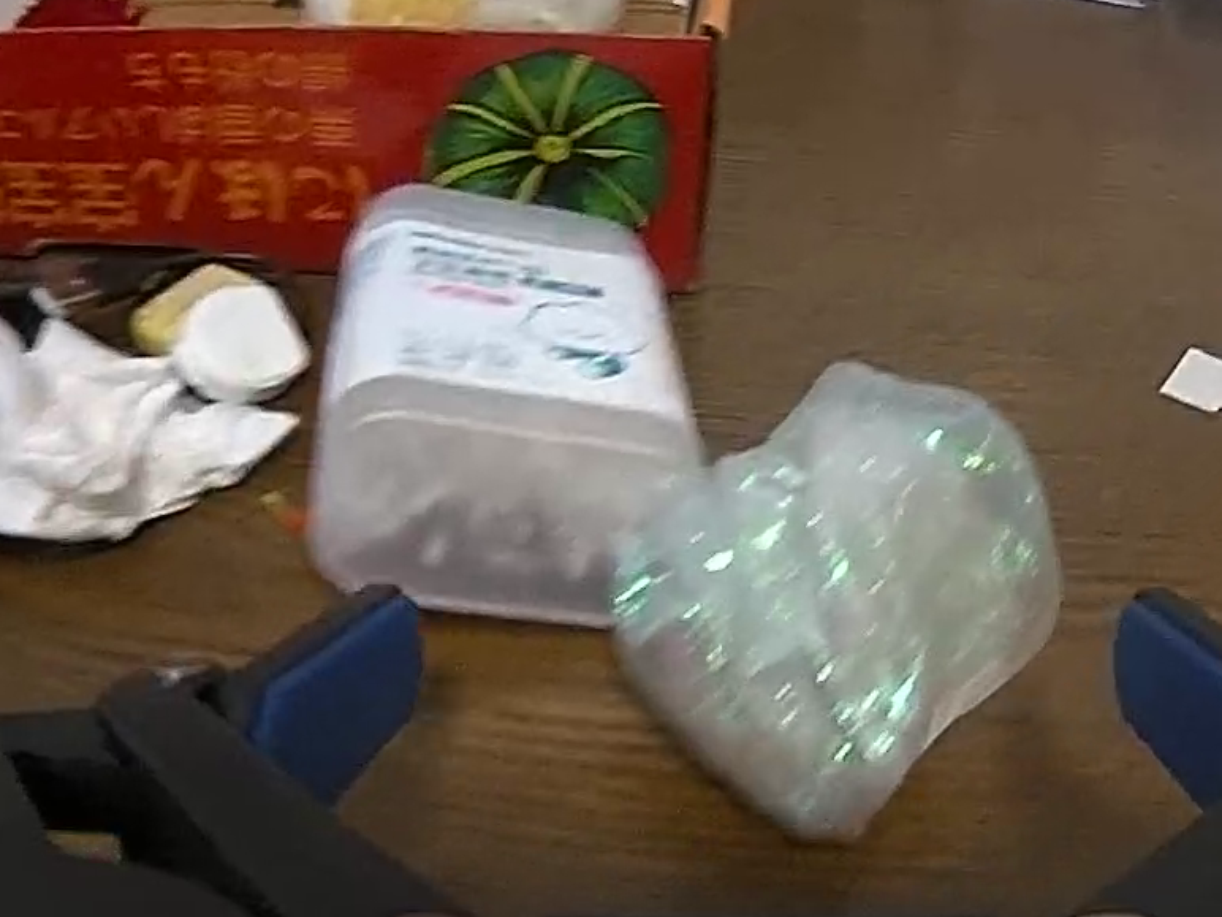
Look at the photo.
Which image half, left or right, should the arm drop a lid in so it is on the other side from the shiny wrapper? -> left
In a horizontally flipped, selfie-style version of this photo, is the shiny wrapper on the left or right? -> left
